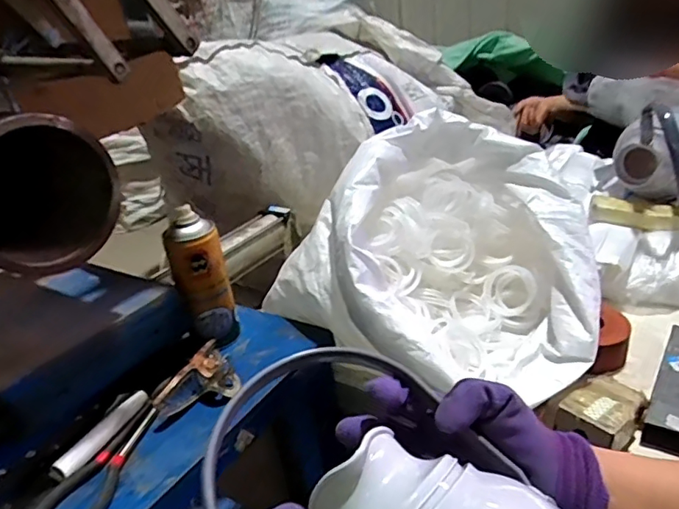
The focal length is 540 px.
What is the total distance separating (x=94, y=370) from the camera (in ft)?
1.818

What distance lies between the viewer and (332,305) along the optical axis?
0.639 m

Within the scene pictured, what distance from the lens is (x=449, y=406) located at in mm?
355

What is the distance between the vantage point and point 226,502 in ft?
3.462

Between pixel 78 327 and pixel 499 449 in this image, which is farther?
pixel 78 327

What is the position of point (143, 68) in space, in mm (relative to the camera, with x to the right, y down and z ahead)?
(-254, -242, 708)

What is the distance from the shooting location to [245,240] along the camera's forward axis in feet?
2.656

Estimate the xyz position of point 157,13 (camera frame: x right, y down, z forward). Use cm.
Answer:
(-16.5, -21.9, 49.5)

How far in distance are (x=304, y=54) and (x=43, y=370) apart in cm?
68.9

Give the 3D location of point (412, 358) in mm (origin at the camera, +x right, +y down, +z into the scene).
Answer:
(78, 111, 569)

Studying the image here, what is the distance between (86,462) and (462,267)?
483mm

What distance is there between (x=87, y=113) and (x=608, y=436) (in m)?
0.705

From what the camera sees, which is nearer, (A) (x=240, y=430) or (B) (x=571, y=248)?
(A) (x=240, y=430)

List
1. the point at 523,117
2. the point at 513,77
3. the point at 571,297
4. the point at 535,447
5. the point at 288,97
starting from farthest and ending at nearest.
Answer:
1. the point at 513,77
2. the point at 523,117
3. the point at 288,97
4. the point at 571,297
5. the point at 535,447

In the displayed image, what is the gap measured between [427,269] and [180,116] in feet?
1.410

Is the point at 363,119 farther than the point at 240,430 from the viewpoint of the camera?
Yes

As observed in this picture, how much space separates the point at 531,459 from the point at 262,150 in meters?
0.642

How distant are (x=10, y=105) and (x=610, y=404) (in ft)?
2.387

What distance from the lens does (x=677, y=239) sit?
77.3 cm

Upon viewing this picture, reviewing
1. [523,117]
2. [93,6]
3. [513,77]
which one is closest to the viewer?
[93,6]

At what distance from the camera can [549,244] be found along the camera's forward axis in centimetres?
64.5

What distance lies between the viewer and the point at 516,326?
0.687 metres

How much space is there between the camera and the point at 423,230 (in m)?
0.690
